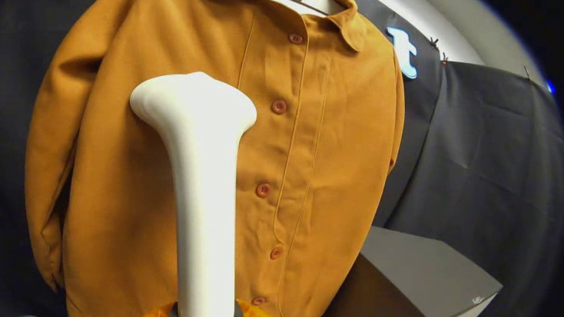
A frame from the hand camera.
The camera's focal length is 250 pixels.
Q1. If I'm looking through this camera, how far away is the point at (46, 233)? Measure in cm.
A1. Around 17.5 centimeters.

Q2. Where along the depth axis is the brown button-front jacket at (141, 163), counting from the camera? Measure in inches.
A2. Around 8.0 inches.

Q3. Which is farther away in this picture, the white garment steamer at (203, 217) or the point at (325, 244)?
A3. The point at (325, 244).

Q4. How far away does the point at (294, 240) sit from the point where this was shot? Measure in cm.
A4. Around 28.5 centimeters.

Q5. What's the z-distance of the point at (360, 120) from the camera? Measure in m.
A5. Around 0.309 meters.

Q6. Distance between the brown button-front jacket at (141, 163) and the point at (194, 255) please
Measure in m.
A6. Around 0.137 meters.

